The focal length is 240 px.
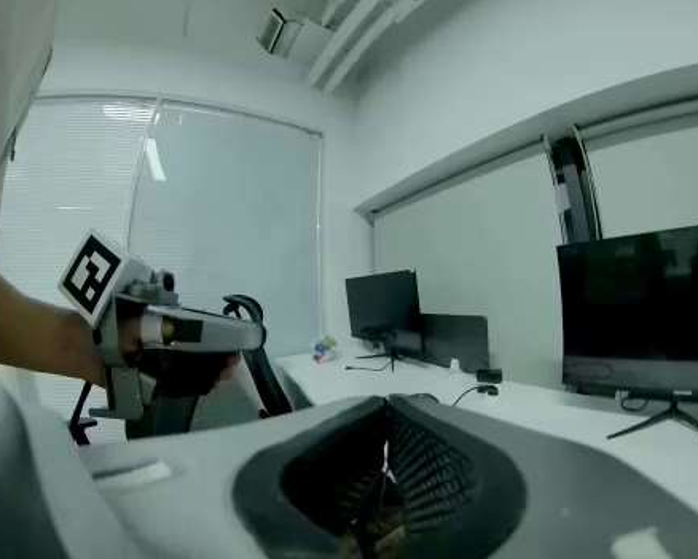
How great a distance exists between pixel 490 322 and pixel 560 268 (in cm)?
62.0

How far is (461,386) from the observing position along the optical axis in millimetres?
806

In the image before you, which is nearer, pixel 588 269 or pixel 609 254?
pixel 609 254

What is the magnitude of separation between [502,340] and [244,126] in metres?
2.090

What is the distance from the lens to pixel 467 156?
1030 mm

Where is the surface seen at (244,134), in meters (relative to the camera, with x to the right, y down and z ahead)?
(-0.763, -1.008, 1.514)

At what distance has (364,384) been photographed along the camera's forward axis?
0.949 m

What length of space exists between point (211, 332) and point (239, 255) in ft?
4.643

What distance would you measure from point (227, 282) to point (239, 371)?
54.3cm

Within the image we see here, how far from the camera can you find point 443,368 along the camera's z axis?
102.8 cm

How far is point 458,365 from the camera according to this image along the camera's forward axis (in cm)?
94.8

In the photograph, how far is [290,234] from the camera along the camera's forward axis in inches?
65.14

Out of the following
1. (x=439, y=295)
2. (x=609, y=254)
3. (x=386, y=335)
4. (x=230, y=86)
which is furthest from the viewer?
(x=230, y=86)

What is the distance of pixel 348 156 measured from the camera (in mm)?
1896

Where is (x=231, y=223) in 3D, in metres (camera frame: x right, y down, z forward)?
(-0.746, -0.347, 1.462)

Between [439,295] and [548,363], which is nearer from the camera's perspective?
[548,363]

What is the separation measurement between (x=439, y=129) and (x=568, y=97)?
671 mm

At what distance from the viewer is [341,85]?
1.929 m

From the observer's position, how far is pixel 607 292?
360mm

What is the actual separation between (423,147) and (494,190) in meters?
0.489

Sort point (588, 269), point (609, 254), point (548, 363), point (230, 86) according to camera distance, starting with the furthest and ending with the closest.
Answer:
point (230, 86)
point (548, 363)
point (588, 269)
point (609, 254)

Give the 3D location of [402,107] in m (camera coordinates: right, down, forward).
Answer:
(0.326, -1.167, 1.384)

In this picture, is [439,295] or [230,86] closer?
[439,295]
